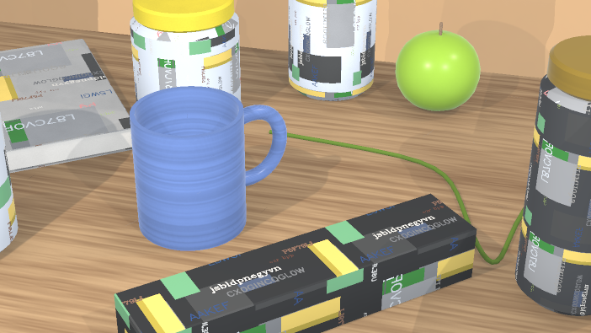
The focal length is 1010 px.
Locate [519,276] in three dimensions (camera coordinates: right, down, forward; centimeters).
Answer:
(13.2, 6.5, 60.2)

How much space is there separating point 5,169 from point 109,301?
10.7 cm

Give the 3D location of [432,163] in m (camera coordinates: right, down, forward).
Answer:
(0.100, -0.002, 0.741)

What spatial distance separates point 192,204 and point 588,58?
250mm

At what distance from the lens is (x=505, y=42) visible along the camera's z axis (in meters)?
1.176

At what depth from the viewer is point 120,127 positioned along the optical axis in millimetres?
749

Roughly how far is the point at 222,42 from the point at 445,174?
0.190 m

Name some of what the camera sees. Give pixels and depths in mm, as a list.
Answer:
- jar (588,173): 536 mm
- book (57,105): 779 mm

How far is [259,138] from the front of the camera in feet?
2.537

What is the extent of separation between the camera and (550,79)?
0.538m

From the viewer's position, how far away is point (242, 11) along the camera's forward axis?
1.239 metres

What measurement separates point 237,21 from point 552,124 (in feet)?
1.005

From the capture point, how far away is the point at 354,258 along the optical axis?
575mm

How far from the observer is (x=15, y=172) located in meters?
0.728

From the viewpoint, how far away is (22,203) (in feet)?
2.270
